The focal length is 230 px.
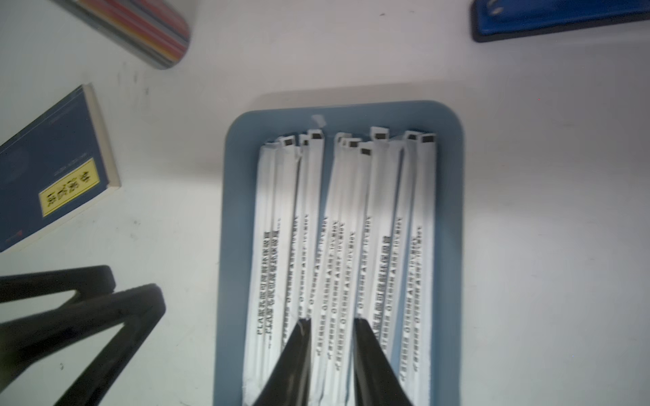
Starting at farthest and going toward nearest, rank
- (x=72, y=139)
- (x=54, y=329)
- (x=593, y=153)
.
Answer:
1. (x=72, y=139)
2. (x=593, y=153)
3. (x=54, y=329)

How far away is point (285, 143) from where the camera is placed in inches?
8.40

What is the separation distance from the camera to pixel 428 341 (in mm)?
185

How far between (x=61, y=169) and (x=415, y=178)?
0.392 meters

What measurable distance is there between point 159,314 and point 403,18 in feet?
0.895

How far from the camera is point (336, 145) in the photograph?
0.672 ft

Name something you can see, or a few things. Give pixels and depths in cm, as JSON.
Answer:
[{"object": "straws", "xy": [344, 246], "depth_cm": 20.0}]

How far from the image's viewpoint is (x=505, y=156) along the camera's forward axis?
0.603 feet

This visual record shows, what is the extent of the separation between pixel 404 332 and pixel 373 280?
0.045m

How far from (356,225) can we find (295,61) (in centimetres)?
15.9

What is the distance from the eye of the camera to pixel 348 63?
0.693 ft

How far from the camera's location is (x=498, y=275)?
0.182m

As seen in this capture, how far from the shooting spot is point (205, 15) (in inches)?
9.57

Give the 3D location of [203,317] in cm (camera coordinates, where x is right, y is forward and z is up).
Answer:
(-12.4, 23.3, -11.0)

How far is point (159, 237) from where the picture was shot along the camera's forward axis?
0.805 ft

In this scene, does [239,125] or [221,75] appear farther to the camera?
[221,75]

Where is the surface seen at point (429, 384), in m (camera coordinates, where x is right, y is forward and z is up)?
(0.084, 0.182, -0.136)

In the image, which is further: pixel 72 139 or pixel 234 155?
pixel 72 139
